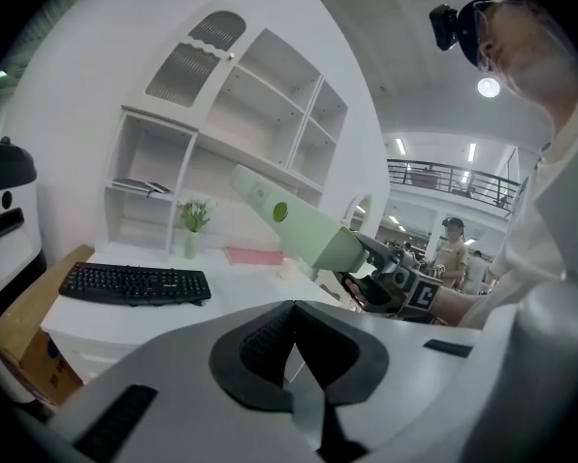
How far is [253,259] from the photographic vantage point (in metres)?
0.801

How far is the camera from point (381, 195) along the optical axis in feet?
6.396

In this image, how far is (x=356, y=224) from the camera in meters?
1.743

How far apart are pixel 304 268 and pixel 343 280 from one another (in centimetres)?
108.5

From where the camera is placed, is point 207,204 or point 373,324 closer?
point 373,324

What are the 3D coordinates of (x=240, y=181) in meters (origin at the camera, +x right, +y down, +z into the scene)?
(-0.110, -0.115, 0.318)

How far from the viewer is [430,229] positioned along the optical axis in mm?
3299

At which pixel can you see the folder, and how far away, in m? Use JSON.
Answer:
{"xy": [297, 229], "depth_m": 0.178}

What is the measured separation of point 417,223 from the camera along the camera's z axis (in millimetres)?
3572

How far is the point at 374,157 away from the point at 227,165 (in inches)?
67.54

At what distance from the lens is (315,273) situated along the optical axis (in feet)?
4.650

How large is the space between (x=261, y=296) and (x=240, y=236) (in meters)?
0.452

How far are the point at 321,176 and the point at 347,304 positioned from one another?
1.042m

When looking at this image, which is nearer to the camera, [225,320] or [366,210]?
[225,320]

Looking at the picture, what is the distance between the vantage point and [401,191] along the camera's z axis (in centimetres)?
368.7

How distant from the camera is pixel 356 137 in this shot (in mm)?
1206

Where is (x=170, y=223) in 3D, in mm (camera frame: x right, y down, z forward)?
(-423, -27, 445)

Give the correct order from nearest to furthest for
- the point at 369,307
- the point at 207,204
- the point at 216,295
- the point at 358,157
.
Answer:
1. the point at 369,307
2. the point at 216,295
3. the point at 207,204
4. the point at 358,157
